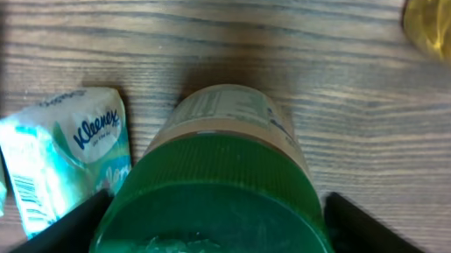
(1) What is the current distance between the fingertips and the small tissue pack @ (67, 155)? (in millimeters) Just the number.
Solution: 62
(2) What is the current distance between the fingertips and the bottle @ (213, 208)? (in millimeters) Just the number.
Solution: 31
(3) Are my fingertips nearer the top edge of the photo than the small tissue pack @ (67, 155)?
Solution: no
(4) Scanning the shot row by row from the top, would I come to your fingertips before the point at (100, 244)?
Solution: yes
